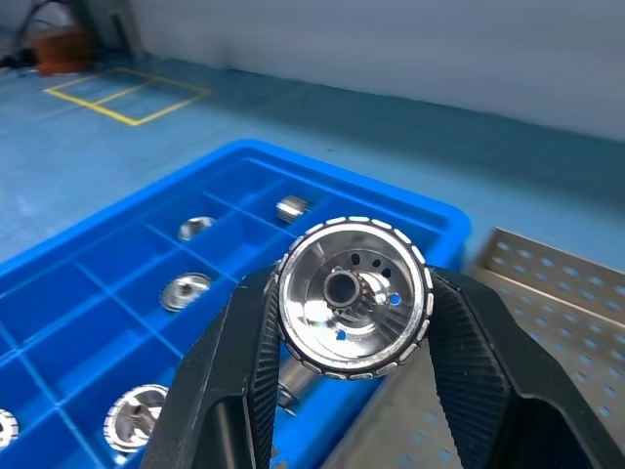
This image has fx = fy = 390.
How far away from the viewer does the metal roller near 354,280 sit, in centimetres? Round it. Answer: approx. 9 centimetres
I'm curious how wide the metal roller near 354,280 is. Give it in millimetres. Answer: approx. 34 millimetres
